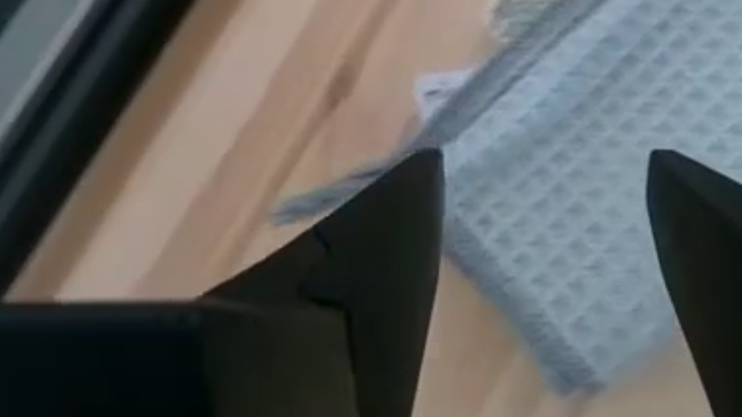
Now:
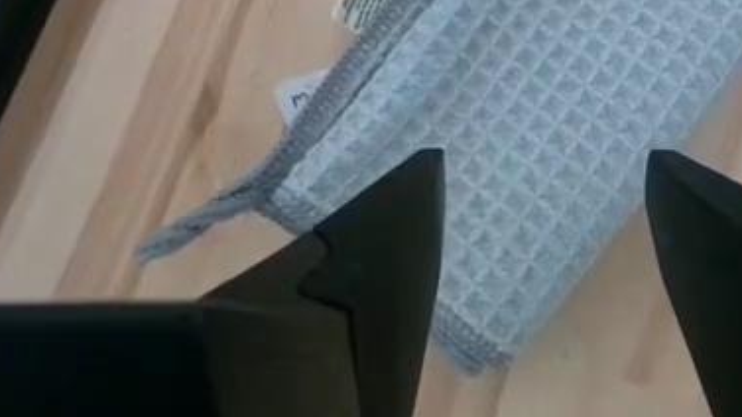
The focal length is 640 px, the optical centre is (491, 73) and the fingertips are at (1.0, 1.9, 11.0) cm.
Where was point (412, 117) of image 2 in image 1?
[545, 132]
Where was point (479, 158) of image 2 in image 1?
[603, 185]
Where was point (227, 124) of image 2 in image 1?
[359, 107]
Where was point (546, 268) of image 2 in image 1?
[659, 303]
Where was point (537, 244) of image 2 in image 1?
[655, 279]
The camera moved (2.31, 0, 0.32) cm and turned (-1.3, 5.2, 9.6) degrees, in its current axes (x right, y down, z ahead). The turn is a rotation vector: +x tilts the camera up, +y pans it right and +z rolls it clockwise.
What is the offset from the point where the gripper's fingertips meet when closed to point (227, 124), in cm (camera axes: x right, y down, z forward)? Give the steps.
Same point in image 1: (359, 107)
Lens distortion: small
With the camera's turn undone = (359, 107) rotated by (1.3, -5.2, -9.6) degrees = (304, 120)
Parallax in x = 304 - 227 = 77 px
Pixels from centre = 304 - 491 = -187 px
Depth = (focal length × move right - pixels from centre × move ahead) / parallax = (640 × 2.31 - (-187) × 0.32) / 77 = (1478.4 - (-59.84)) / 77 = 1538.24 / 77 = 20.0 cm
Right of the camera = (x - centre x) × depth / focal length = (227 - 491) × 20.0 / 640 = -8.2 cm
Down from the camera = (y - centre y) × depth / focal length = (124 - 73) × 20.0 / 640 = 1.6 cm
From the fingertips = (right, down, depth) - fingertips = (-8.2, 1.6, 20.0) - (1.0, 1.9, 11.0) = (-9.2, -0.3, 9.0) cm
Between the fingers? no
